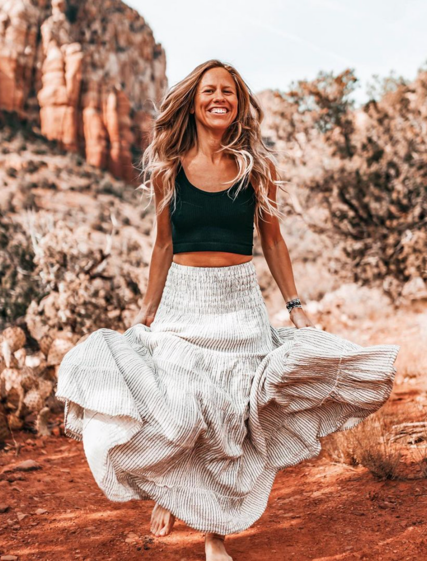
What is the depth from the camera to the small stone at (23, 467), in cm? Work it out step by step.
Edge pixels: (0, 472), (40, 464)
Physical size parallel to the image plane ~ 27.7 cm
Size in the image = sqrt((40 - 0)**2 + (472 - 464)**2) = 41 px
Focal length ~ 540 px
Distance from the camera = focal length * physical size / size in the image = 540 * 27.7 / 41 = 364.8 cm
